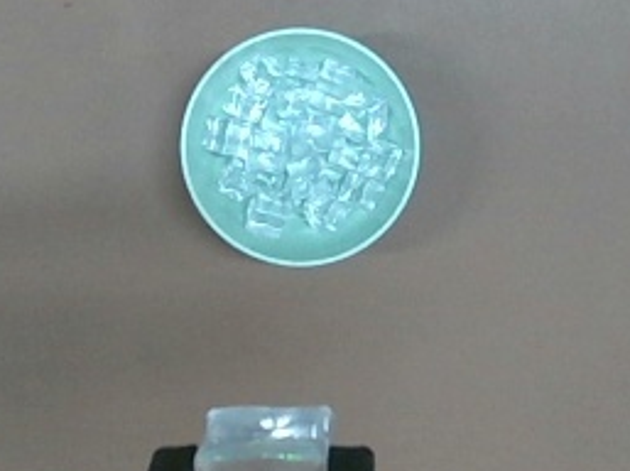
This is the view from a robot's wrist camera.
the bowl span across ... 13.7 centimetres
